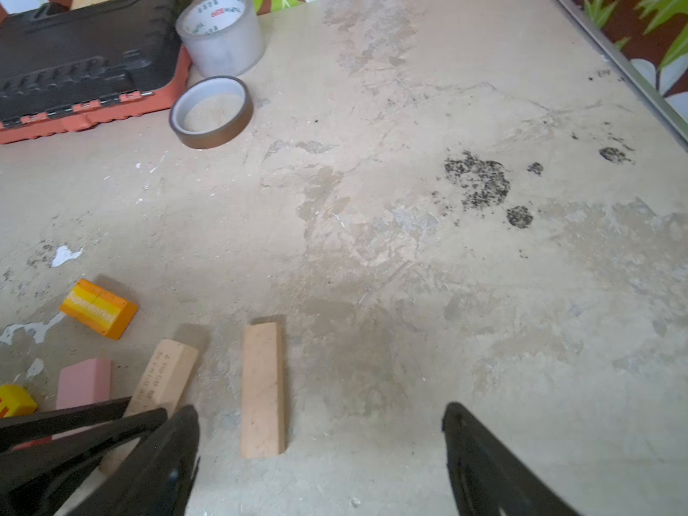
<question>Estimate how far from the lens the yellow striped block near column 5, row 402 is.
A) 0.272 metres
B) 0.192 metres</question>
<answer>B) 0.192 metres</answer>
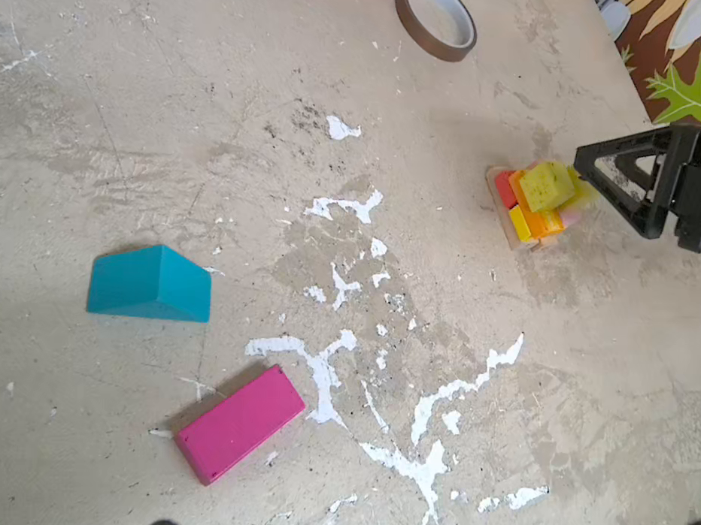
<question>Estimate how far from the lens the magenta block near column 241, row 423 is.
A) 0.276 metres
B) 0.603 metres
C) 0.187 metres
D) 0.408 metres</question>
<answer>A) 0.276 metres</answer>
